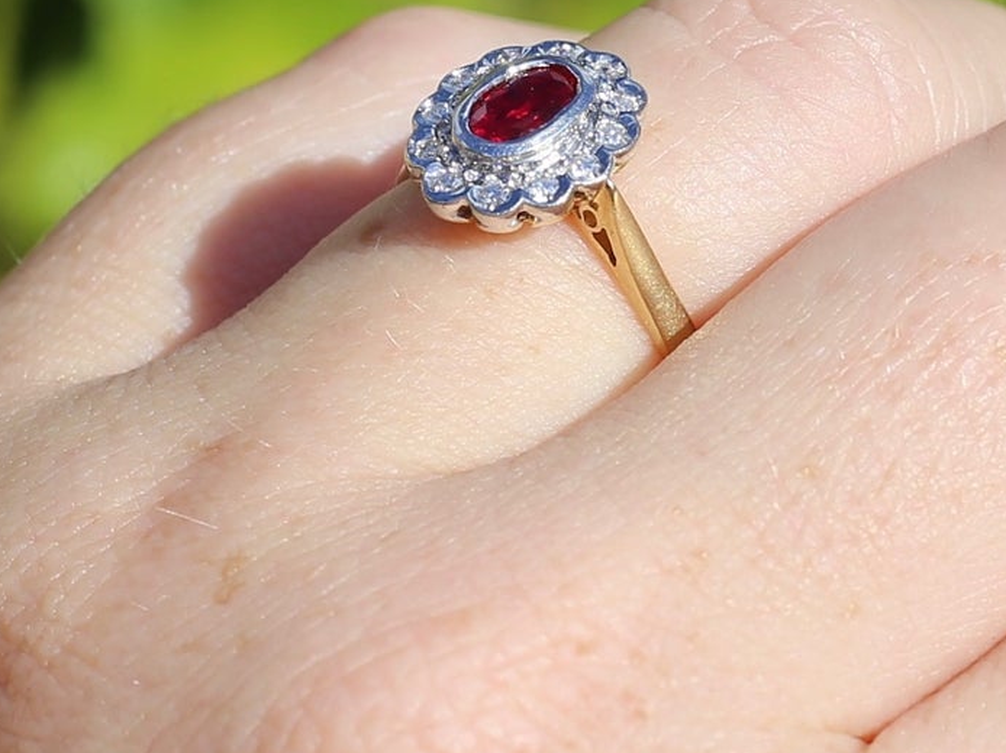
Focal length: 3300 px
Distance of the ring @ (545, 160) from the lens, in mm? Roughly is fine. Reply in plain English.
In this image, the depth of the ring @ (545, 160) is roughly 180 mm.
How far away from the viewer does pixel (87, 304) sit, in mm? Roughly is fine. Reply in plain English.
From the lens, pixel (87, 304) is about 197 mm away.
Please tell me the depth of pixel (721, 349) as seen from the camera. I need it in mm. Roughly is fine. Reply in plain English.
Along the camera's viewing axis, pixel (721, 349) is 177 mm out.
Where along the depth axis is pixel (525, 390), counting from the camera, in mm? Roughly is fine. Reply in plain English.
Along the camera's viewing axis, pixel (525, 390) is 180 mm out.
